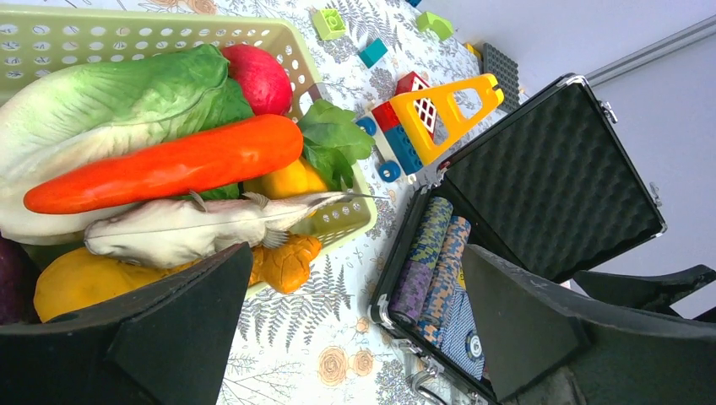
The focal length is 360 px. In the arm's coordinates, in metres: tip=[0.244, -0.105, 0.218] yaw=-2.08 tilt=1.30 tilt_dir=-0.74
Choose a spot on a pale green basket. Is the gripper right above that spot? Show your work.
Pale green basket: at (56, 38)
Going straight down, the gripper lands at: (195, 293)
Error right in the image ~ -0.126 m
Error up in the image ~ 0.142 m
Image right, in the arm's axes = (cos(yaw), sin(yaw)) = (cos(-2.08), sin(-2.08)) = (-0.487, -0.873)
Image up, in the arm's axes = (-sin(yaw), cos(yaw)) = (0.873, -0.487)
Move = error right * image right + error up * image up = -0.126 * (-0.487, -0.873) + 0.142 * (0.873, -0.487) = (0.185, 0.041) m
Goal = tip + move = (0.244, -0.105) + (0.185, 0.041) = (0.429, -0.064) m
Length of the move = sqrt(0.185**2 + 0.041**2) = 0.189 m
Lined up (within 0.02 m)? 0.189 >= 0.02, so no
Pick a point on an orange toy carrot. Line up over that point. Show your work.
Orange toy carrot: at (235, 152)
Going straight down, the gripper lands at: (195, 293)
Error right in the image ~ -0.019 m (measured in the arm's xy plane; from this camera angle, the point appears right of the landing spot)
Error up in the image ~ 0.082 m
Image right, in the arm's axes = (cos(yaw), sin(yaw)) = (cos(-2.08), sin(-2.08)) = (-0.487, -0.873)
Image up, in the arm's axes = (-sin(yaw), cos(yaw)) = (0.873, -0.487)
Move = error right * image right + error up * image up = -0.019 * (-0.487, -0.873) + 0.082 * (0.873, -0.487) = (0.081, -0.023) m
Goal = tip + move = (0.244, -0.105) + (0.081, -0.023) = (0.325, -0.128) m
Length of the move = sqrt(0.081**2 + (-0.023)**2) = 0.084 m
Lined up before the move (within 0.02 m)? 0.084 >= 0.02, so no
